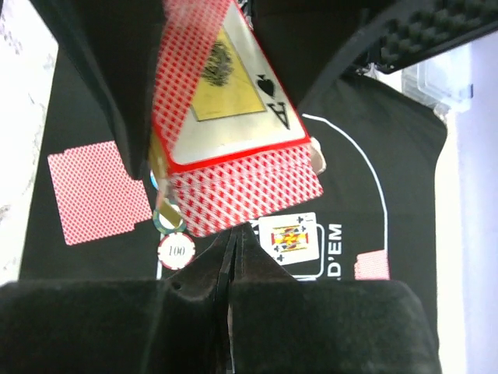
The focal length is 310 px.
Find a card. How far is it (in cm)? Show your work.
Position in the image: (288, 237)
Opposite edges: (286, 215), (291, 263)
Size in the image = sqrt((291 - 286)^2 + (263 - 215)^2) = 48 px
True size ≈ 6.2 cm
Depth = focal length * true size / size in the image = 310 * 6.2 / 48 = 40.0 cm
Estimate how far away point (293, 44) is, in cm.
12.3
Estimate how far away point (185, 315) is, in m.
0.045
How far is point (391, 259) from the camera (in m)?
0.480
